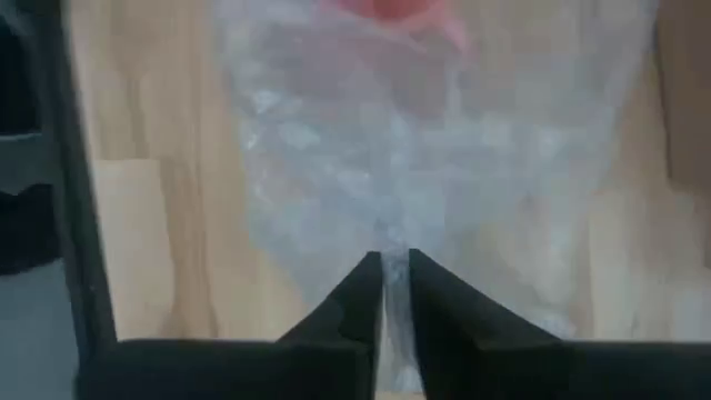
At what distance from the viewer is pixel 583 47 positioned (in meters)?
0.299

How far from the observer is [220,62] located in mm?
223

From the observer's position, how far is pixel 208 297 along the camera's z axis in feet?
0.744

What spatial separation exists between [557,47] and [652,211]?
177 mm

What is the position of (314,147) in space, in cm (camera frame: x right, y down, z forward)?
(-2.7, -3.7, 24.3)

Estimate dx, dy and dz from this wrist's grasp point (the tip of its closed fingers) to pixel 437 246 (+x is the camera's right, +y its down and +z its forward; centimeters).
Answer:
(5.1, 1.5, 16.2)

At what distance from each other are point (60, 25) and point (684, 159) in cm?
48.1

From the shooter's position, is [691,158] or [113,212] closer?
[113,212]

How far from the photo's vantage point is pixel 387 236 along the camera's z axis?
25.9 centimetres

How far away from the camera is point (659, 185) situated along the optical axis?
12.92 inches

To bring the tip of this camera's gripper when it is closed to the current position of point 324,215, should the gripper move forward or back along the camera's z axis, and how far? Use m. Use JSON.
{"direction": "forward", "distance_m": 0.137}

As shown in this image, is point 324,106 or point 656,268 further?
point 656,268

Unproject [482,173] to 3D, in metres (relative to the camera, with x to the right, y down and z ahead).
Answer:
(0.098, -0.022, 0.279)

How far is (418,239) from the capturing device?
0.875 feet

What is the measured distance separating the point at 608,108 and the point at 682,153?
8.7cm

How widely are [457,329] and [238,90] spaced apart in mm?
208

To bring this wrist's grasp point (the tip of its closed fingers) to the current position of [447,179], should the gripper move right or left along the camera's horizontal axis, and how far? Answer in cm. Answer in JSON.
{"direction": "right", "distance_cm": 5.8}

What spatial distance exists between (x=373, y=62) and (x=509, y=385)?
23.9 centimetres

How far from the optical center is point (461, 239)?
0.275m

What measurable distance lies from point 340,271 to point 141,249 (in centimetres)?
12.5

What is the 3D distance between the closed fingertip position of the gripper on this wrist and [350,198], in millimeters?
144

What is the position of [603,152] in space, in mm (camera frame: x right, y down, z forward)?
(215, -42, 309)

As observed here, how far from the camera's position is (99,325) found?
21.2 cm

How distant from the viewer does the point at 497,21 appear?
0.276m
